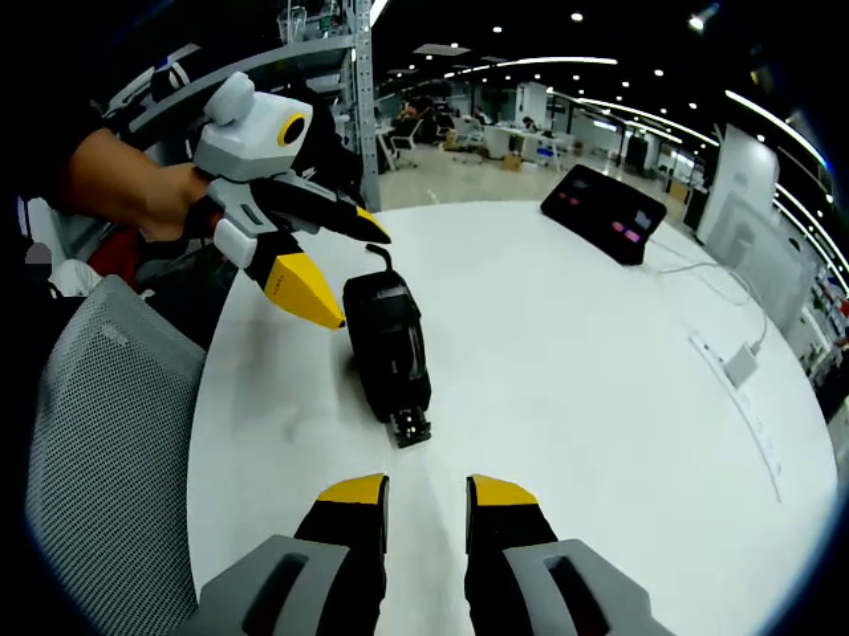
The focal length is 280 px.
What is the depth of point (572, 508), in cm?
14.7
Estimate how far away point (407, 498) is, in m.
0.162
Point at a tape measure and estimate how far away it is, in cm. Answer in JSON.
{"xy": [388, 345], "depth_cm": 17.5}
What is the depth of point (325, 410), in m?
0.210
